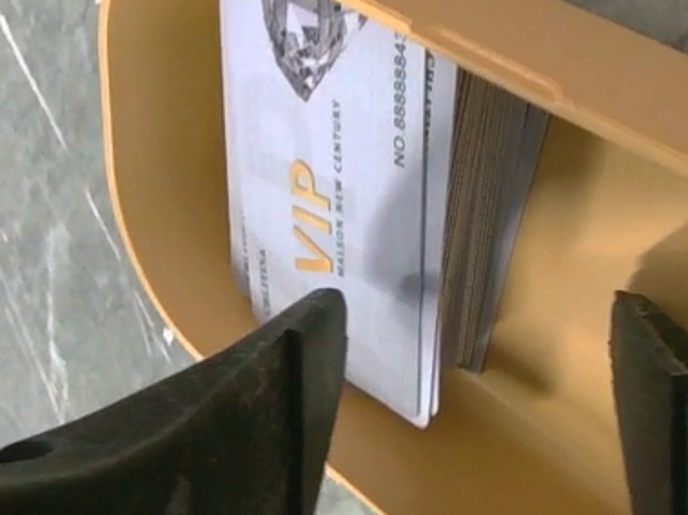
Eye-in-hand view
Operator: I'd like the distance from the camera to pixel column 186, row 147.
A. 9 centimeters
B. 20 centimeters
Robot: B
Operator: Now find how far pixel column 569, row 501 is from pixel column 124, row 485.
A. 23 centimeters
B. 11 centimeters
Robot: B
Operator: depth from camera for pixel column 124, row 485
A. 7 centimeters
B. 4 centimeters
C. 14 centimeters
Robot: A
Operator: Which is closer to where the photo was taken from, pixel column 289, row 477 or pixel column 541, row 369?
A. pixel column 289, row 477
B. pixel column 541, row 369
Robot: A
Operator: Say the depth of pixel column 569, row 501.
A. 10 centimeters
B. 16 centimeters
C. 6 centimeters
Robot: B
